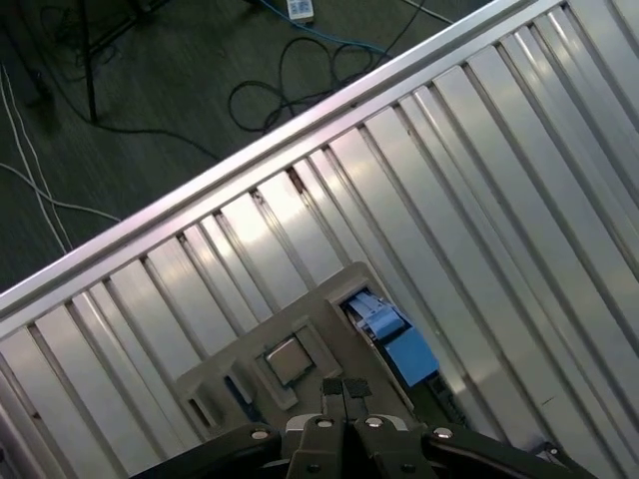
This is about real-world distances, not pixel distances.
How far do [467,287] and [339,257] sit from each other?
0.413 ft

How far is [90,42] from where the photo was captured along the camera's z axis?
116.5 centimetres

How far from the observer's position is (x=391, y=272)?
37.6 centimetres

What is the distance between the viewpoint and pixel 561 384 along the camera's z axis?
38.1 centimetres

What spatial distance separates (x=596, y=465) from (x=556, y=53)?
1.328 ft

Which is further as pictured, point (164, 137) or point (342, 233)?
point (164, 137)

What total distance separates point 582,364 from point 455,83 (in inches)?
11.84

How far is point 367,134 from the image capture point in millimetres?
385

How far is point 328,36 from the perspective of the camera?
4.025ft

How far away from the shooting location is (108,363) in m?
0.36

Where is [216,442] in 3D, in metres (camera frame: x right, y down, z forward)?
(-0.027, 0.052, 0.104)

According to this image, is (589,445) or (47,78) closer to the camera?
(589,445)

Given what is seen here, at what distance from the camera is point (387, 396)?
36.4cm

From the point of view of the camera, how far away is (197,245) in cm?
37.1

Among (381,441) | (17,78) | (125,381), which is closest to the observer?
(381,441)

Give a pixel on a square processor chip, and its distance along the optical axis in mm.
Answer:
[288, 359], 354 mm

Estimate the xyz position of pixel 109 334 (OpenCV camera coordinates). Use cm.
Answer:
(-19.3, 8.4, 36.5)

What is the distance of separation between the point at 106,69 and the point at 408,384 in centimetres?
133.8
